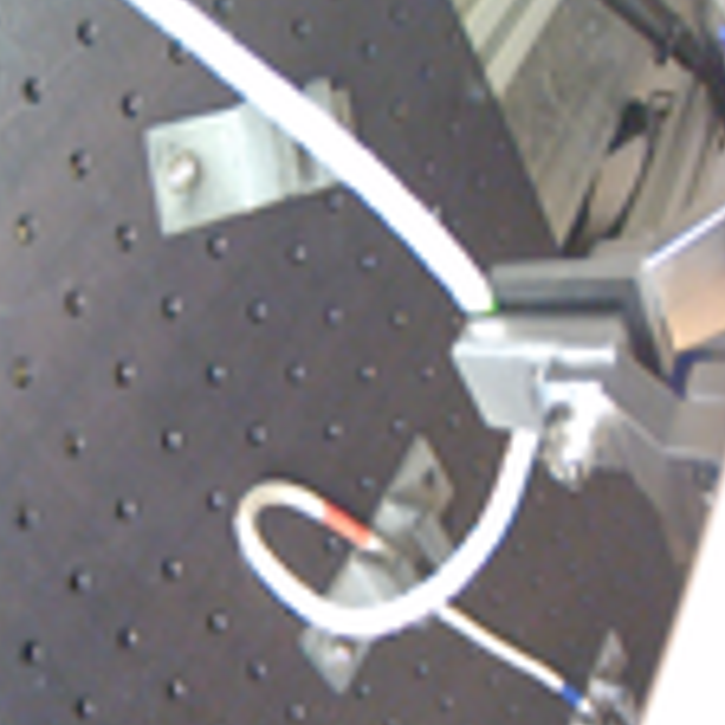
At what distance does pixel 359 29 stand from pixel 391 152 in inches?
1.71

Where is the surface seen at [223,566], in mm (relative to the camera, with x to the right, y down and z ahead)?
(-52, 57, 249)

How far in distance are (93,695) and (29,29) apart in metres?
0.173

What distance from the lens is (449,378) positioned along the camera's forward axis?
0.320 meters

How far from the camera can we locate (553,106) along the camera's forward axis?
1.768 feet

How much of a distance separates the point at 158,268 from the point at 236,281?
31 mm

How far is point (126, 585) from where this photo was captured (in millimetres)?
226

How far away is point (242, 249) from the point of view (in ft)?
0.837

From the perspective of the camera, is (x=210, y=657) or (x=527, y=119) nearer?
(x=210, y=657)

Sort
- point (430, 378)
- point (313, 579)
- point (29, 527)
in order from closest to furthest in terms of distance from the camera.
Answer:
point (29, 527)
point (313, 579)
point (430, 378)

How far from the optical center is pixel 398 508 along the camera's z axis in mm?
292

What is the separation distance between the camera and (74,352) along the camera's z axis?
215 millimetres

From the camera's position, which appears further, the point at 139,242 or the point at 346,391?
the point at 346,391

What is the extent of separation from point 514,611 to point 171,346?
21.3 cm

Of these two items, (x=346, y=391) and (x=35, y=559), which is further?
(x=346, y=391)

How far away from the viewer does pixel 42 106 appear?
0.678ft

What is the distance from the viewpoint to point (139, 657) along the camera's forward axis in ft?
0.751

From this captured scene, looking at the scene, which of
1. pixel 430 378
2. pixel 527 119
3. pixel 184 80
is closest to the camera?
pixel 184 80

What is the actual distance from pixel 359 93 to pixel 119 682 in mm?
202

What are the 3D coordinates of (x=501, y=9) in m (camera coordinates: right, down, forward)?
(0.078, -0.147, 0.361)

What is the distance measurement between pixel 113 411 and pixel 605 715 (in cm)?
33.5

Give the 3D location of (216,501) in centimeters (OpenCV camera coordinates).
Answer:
(-5.4, 3.9, 25.0)

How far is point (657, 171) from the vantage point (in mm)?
504
